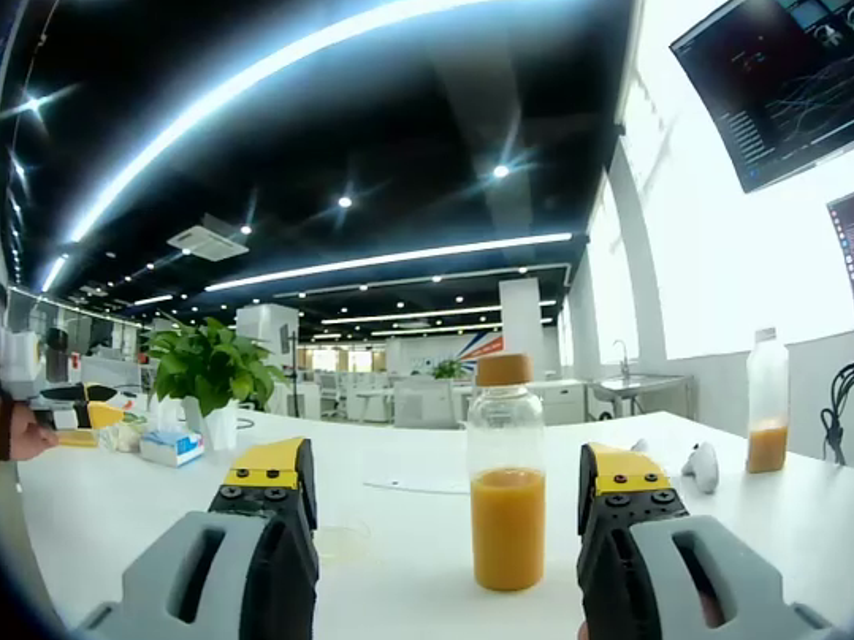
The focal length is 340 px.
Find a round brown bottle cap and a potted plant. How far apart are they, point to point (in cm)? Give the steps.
Round brown bottle cap: pixel (507, 368), depth ≈ 26.0 cm
Potted plant: pixel (211, 368), depth ≈ 57.9 cm
Gap in the image plane ≈ 58.7 cm
Depth gap = 57.9 − 26.0 = 31.9 cm
Distance = √(gap in the image plane² + depth gap²) = √(58.7² + 31.9²) = 66.8 cm
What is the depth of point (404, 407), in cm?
258.0
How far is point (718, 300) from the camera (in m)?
1.262
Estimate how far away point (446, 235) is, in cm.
450.4
